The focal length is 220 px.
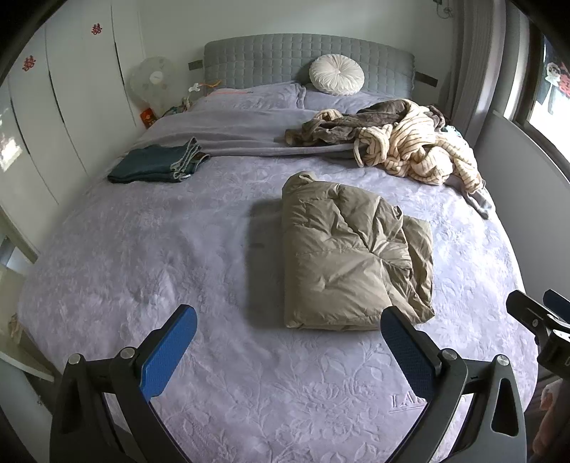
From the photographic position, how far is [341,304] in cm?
32.9

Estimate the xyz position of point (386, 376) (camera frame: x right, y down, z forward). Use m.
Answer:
(0.187, 0.247, 0.316)

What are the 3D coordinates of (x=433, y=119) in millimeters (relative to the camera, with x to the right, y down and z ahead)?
(609, -498, 645)

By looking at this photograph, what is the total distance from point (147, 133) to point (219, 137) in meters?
0.53

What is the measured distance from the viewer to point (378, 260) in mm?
364

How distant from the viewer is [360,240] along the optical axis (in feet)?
1.28

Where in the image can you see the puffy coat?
(352, 256)

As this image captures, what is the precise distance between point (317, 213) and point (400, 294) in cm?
22.3

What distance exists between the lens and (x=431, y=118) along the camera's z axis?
64.5 cm

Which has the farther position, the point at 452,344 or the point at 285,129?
the point at 285,129

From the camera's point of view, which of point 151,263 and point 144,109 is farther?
point 144,109

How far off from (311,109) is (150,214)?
1.10 metres

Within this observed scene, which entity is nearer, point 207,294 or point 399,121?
point 207,294

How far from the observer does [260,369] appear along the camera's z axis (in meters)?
0.35

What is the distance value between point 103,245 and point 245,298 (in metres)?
0.50

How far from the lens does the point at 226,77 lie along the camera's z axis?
1351mm

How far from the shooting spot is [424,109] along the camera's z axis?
659mm

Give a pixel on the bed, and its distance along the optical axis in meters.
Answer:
[142,249], 0.514 meters

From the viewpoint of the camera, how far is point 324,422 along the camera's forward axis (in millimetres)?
267
